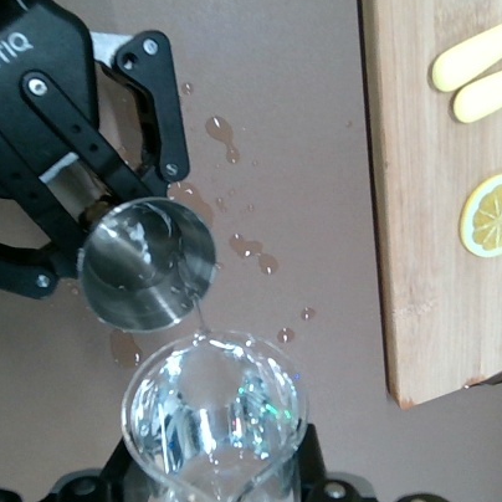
[request] Judging by the image, how wide do you think the steel cup at (148, 264) is?
[reply] approximately 43 mm
[request] Distance of the steel cup at (148, 264) from the lens?
[reply] approximately 157 mm
